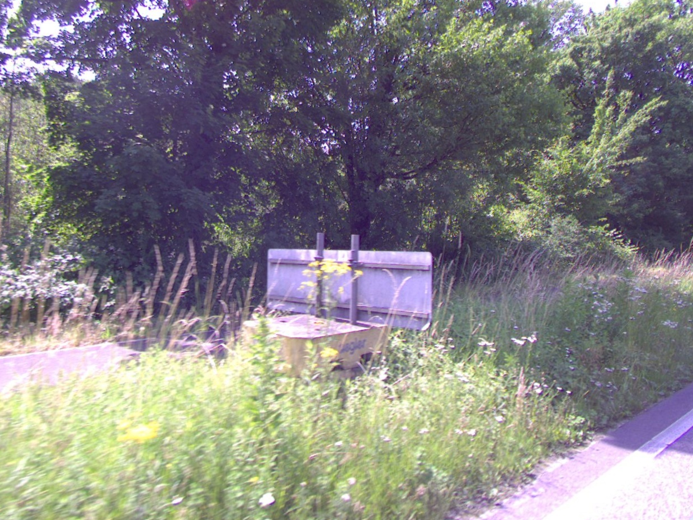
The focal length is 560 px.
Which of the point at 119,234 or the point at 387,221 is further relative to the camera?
the point at 387,221

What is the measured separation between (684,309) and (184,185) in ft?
28.5

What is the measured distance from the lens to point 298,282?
219 inches

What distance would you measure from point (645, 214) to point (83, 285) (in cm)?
2730

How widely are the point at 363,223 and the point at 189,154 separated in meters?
7.86

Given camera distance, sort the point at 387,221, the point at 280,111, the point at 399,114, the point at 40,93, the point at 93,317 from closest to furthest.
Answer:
the point at 93,317, the point at 40,93, the point at 280,111, the point at 399,114, the point at 387,221

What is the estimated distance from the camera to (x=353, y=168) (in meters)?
19.1

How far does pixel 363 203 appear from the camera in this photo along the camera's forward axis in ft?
53.3

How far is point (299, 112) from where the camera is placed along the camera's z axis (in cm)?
1214

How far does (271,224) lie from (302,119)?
2702 mm

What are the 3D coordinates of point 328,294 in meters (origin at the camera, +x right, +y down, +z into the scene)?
(-0.19, 0.31, 5.31)

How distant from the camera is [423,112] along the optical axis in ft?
45.0

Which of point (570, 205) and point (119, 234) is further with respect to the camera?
point (570, 205)

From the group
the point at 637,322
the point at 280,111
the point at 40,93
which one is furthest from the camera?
the point at 280,111

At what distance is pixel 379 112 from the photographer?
15.5m

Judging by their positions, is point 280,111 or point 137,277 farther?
point 280,111

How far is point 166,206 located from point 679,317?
842 cm

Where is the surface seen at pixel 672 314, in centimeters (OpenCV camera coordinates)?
(447, 71, 841)

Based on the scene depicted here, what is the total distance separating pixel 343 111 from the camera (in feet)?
41.3

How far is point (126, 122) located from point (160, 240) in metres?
2.55

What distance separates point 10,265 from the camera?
895 centimetres

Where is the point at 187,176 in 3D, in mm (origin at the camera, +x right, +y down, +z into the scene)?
(-3341, -1680, 11233)

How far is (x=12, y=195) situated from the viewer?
21555mm
